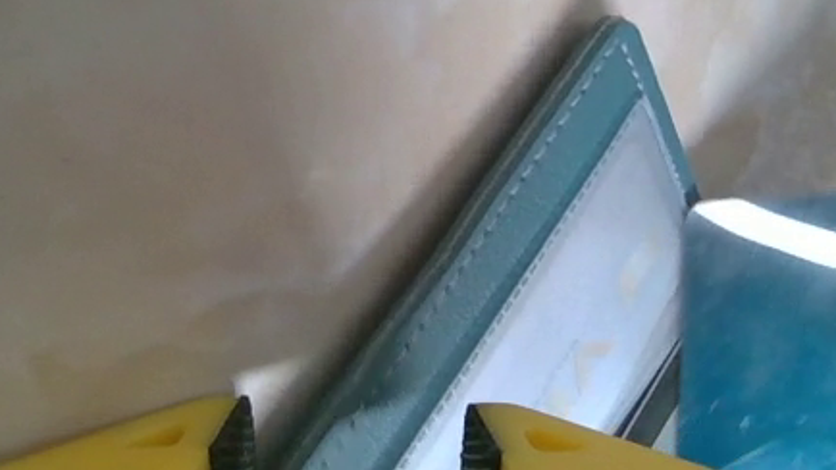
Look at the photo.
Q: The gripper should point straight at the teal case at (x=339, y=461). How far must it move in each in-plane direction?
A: 2 mm to the left / 5 mm down
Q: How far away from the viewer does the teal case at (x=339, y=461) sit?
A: approx. 96 mm
